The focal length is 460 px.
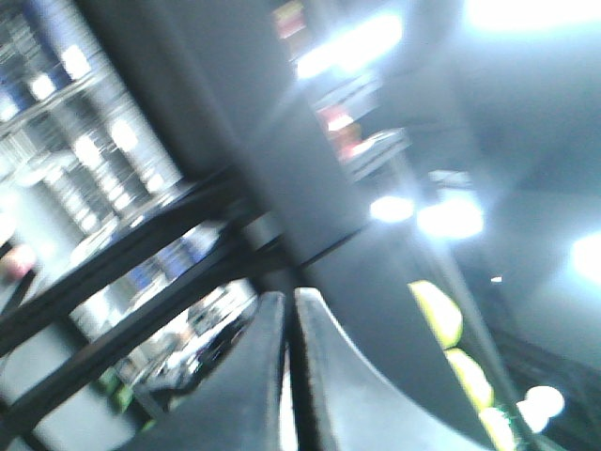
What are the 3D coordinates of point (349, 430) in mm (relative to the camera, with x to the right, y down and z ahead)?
(8, 30, 63)

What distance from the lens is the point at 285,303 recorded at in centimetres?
10.9

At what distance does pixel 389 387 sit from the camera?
0.077m

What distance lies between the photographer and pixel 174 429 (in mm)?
66

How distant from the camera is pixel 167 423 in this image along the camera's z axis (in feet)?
0.221

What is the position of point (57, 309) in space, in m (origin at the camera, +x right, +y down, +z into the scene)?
(-0.436, 0.196, 0.884)

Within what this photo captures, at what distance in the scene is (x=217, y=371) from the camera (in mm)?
84

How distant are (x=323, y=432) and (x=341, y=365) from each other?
0.065ft

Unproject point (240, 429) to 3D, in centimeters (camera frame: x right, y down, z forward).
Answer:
(-0.7, 3.1, 6.4)

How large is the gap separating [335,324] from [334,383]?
0.030m

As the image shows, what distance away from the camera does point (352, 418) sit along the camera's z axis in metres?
0.066

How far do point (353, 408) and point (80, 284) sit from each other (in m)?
0.900

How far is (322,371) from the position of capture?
8.0 cm

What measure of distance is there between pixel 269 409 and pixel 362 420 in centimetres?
1.4

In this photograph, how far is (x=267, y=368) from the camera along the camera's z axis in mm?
82

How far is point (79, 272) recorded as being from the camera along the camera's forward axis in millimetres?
848

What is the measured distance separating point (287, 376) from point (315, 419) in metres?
0.021
